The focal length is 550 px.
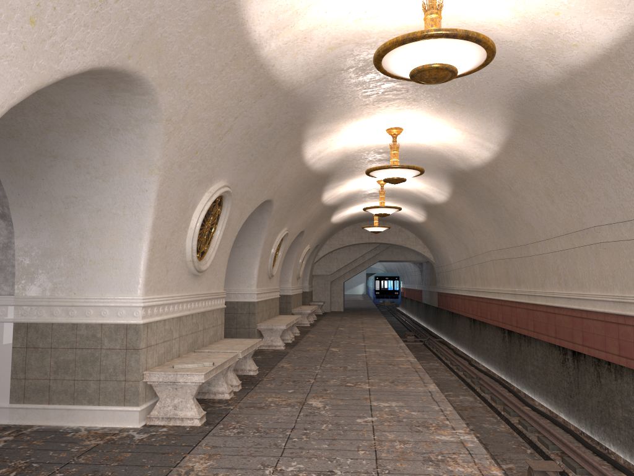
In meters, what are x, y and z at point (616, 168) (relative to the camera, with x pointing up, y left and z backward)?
(0.82, -3.53, -6.48)

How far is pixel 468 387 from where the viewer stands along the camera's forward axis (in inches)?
517

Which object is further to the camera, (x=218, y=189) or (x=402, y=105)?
(x=402, y=105)

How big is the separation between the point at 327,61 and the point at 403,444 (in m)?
4.01

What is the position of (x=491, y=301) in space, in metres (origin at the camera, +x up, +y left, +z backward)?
(-1.67, -4.59, -14.46)

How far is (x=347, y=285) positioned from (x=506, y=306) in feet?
159

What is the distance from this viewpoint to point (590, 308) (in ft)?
27.0

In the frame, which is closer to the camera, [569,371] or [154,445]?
[154,445]

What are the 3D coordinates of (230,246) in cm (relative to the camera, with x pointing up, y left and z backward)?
(-13, 135, -855)

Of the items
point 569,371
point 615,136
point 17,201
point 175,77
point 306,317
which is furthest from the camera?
point 306,317

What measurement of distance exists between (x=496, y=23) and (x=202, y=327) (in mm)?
5074

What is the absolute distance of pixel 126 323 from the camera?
528 centimetres

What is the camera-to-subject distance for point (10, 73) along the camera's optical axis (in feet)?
9.34

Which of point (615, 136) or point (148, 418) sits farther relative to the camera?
point (615, 136)

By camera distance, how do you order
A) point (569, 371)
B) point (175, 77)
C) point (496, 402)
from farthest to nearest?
point (496, 402) → point (569, 371) → point (175, 77)

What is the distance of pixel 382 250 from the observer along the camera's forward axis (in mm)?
25268

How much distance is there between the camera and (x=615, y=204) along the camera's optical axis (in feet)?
22.7

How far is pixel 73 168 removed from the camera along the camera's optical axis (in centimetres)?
509

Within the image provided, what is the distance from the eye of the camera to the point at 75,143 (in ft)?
16.0

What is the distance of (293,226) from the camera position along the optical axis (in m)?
13.8

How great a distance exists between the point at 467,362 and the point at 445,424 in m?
11.9

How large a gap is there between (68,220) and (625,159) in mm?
6007

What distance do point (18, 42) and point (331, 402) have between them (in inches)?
191
